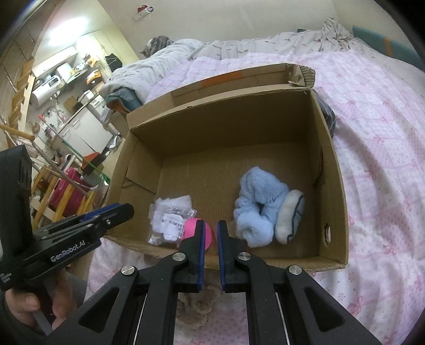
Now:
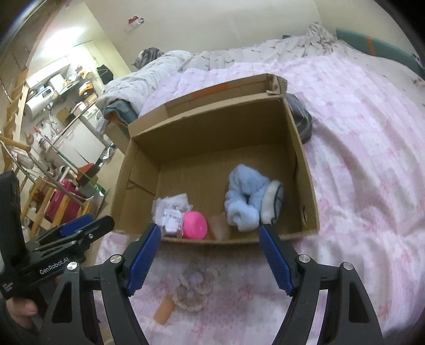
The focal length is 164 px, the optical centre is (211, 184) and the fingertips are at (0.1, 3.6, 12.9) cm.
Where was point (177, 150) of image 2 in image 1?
[181, 144]
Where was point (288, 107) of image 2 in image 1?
[316, 101]
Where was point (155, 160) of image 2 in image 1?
[158, 154]
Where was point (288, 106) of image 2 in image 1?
[316, 101]
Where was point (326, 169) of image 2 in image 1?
[349, 177]
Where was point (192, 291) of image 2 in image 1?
[190, 308]
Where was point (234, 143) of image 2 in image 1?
[248, 140]
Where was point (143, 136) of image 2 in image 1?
[143, 128]
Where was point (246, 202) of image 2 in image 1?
[259, 212]
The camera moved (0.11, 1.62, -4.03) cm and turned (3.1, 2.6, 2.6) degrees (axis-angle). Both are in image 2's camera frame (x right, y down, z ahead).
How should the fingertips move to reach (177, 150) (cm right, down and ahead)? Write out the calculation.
Match in image 1: (181, 144)
Lens distortion: small
With the camera's turn undone = (181, 144) rotated by (-3.1, -2.6, -2.6) degrees = (172, 155)
Parallax in x = 172 - 177 = -5 px, too small to triangulate
Estimated depth ≈ 32.0 cm
Right of the camera ≈ -6.8 cm
Down from the camera ≈ -6.8 cm
From the fingertips = (right, down, depth) - fingertips = (-6.8, -6.8, 32.0) - (0.1, 3.6, 12.9) = (-6.9, -10.4, 19.1) cm
Would the fingertips close on that exact spot? no
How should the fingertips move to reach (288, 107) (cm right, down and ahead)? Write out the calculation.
Match in image 1: (316, 101)
Lens distortion: too large to triangulate
Estimated depth ≈ 18.0 cm
Right of the camera ≈ 10.0 cm
Down from the camera ≈ -10.1 cm
From the fingertips = (right, down, depth) - fingertips = (10.0, -10.1, 18.0) - (0.1, 3.6, 12.9) = (9.9, -13.7, 5.1) cm
Would the fingertips close on that exact spot? no
